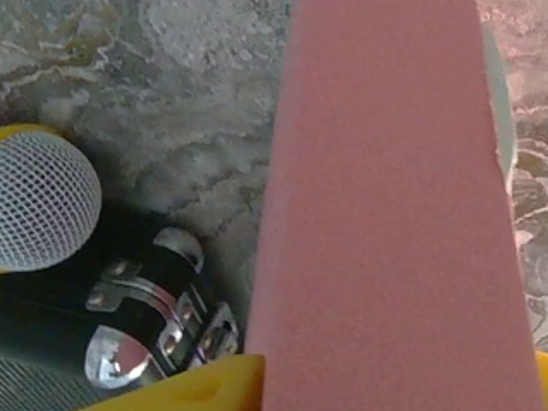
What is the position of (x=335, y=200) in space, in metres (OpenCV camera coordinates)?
(0.008, -0.001, 0.083)

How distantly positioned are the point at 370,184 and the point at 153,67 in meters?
0.146

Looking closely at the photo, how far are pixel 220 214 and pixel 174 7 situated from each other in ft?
0.310

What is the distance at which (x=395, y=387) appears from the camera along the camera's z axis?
7.0 cm

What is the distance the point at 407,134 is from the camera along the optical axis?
0.088 metres

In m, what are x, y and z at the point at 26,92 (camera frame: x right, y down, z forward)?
(-0.088, -0.041, 0.252)

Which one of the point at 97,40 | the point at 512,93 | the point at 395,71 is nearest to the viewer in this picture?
the point at 395,71

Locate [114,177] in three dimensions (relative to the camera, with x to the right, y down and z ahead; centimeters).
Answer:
(-6.1, -1.1, 27.4)

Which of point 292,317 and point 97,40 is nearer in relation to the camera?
point 292,317

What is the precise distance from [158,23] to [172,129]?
4.6cm

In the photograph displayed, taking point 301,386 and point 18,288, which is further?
point 18,288

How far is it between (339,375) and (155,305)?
0.616 ft

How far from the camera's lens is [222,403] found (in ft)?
0.258

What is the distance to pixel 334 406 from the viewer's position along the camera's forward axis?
6.9cm

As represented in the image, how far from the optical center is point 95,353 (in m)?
0.241

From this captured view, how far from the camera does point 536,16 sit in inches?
5.78

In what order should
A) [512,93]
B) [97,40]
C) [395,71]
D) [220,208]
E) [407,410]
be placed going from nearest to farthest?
[407,410] → [395,71] → [512,93] → [97,40] → [220,208]

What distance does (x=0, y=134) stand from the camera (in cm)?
24.2

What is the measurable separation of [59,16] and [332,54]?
14.3cm

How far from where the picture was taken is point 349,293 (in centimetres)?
7.6

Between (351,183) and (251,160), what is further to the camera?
(251,160)

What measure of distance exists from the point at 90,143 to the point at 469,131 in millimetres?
197

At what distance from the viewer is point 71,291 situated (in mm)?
257
